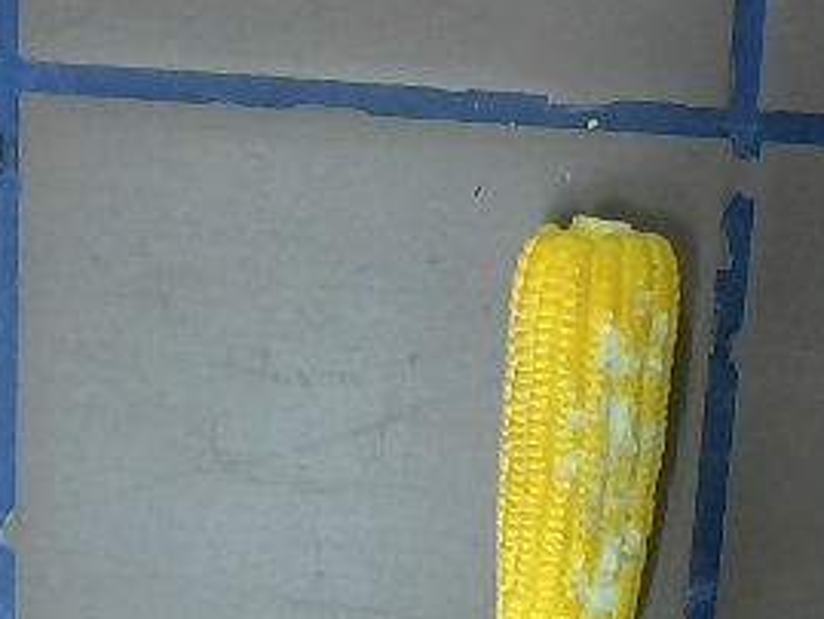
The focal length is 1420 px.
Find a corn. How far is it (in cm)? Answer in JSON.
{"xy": [592, 326], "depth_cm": 42.1}
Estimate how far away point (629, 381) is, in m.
0.425
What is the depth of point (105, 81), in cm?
46.2
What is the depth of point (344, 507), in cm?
48.5
